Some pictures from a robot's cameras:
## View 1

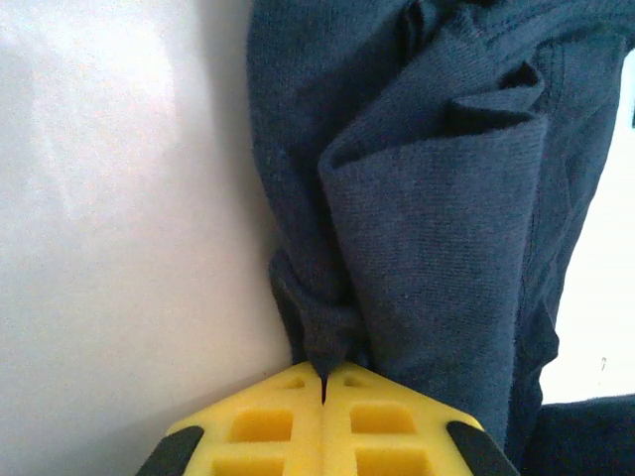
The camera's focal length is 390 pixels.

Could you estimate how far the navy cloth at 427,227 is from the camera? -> 6.6 cm
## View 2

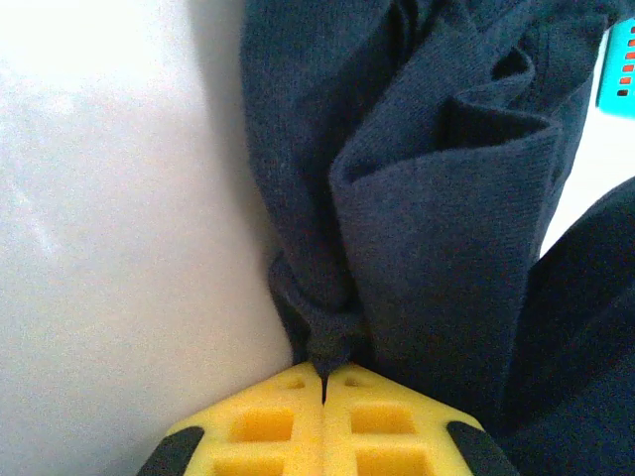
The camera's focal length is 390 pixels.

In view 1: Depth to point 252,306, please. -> 7.6 cm
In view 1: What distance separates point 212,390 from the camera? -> 7.3 cm
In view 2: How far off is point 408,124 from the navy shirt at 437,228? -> 2.2 cm
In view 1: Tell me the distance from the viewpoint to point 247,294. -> 7.4 cm
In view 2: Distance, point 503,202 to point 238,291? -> 4.9 cm
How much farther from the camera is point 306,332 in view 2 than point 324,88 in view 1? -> 2.0 cm
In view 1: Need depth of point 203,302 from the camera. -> 6.8 cm
